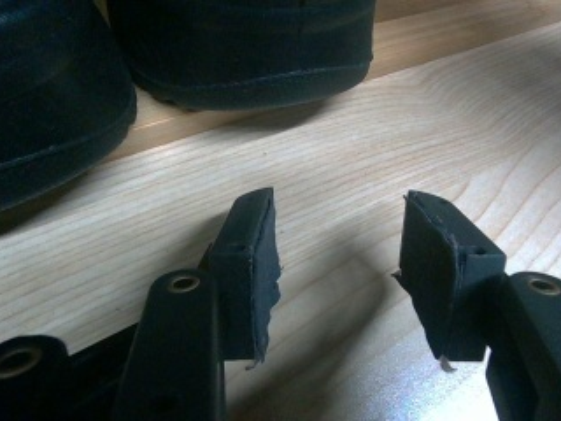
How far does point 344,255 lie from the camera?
0.372ft

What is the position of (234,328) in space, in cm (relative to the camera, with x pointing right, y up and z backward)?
(-0.8, -2.2, -7.1)

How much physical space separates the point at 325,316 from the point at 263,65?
2.71 inches

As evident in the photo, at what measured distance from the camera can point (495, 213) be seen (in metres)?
0.13

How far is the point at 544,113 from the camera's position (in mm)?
163

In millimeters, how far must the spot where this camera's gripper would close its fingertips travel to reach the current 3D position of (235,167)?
40

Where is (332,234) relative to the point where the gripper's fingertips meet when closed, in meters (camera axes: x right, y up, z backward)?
(-0.001, 0.000, -0.004)

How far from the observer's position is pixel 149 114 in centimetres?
12.2

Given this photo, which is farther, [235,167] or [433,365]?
[235,167]

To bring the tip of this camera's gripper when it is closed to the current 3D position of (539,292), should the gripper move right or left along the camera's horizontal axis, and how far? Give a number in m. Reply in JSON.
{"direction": "right", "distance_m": 0.027}

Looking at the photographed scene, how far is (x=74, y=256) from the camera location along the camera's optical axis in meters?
0.10

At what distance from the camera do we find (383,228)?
4.72 inches

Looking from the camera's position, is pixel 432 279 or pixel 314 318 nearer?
pixel 432 279

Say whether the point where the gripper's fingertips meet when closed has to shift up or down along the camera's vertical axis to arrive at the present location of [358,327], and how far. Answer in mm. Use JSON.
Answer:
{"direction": "down", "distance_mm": 24}

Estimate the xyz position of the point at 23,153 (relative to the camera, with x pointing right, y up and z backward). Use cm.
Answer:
(-5.2, 1.1, -8.0)

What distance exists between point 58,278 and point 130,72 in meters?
0.06

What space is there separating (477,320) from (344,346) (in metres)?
0.04

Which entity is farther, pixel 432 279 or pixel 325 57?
pixel 325 57

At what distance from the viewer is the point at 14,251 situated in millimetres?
102

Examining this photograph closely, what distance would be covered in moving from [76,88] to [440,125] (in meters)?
0.13

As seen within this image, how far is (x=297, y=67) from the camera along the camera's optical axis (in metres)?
0.10

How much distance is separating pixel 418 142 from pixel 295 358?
0.09 meters

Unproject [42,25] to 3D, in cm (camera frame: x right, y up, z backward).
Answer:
(-4.5, 3.5, -7.5)

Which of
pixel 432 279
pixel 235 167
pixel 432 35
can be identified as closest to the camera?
pixel 432 279

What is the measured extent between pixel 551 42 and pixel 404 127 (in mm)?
125

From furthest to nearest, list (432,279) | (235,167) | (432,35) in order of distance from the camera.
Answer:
1. (432,35)
2. (235,167)
3. (432,279)

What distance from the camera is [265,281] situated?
7.9cm
